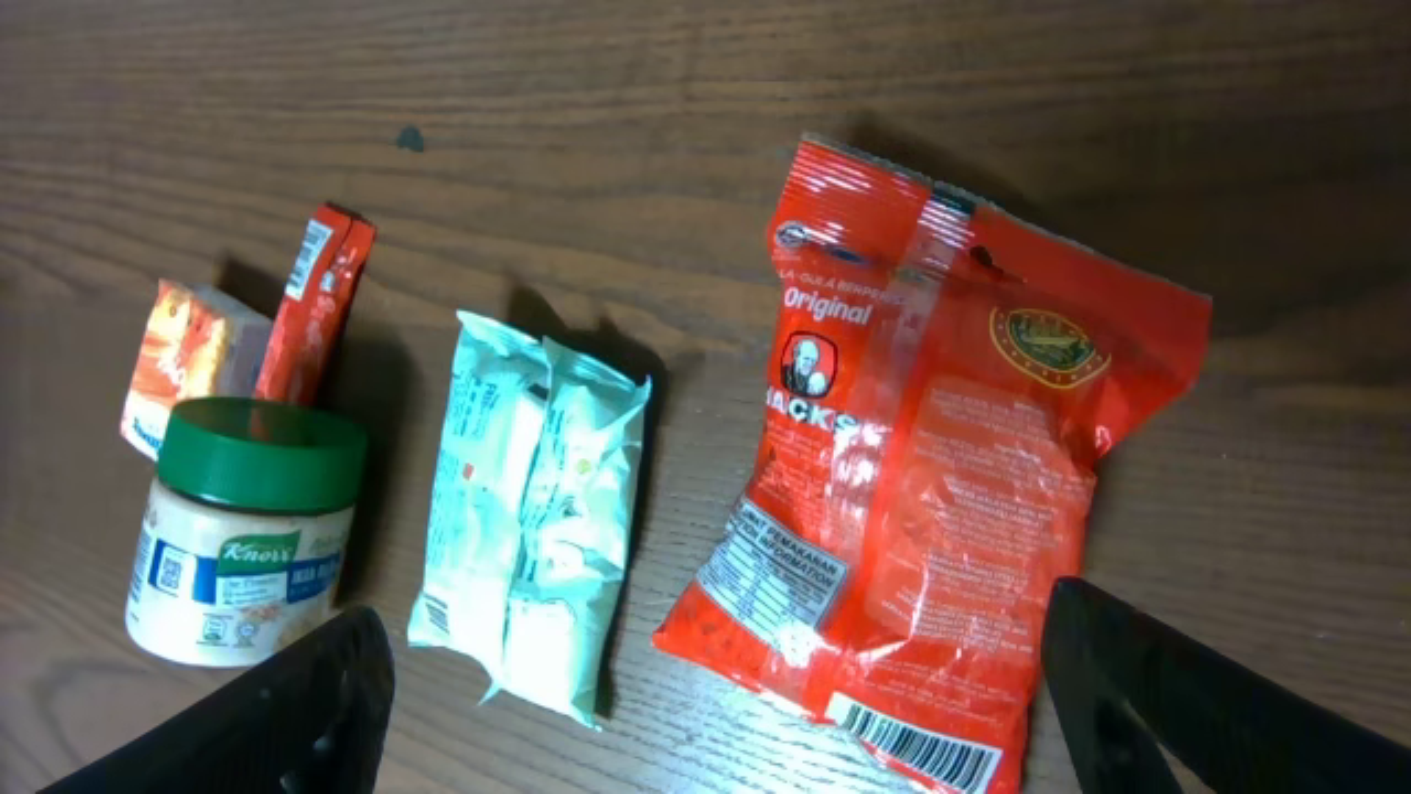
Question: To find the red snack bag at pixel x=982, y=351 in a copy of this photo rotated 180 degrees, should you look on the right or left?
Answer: Left

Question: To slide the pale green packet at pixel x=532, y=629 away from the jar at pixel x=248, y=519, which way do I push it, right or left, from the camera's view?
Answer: Right

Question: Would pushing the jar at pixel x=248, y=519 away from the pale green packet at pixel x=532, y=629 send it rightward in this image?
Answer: No

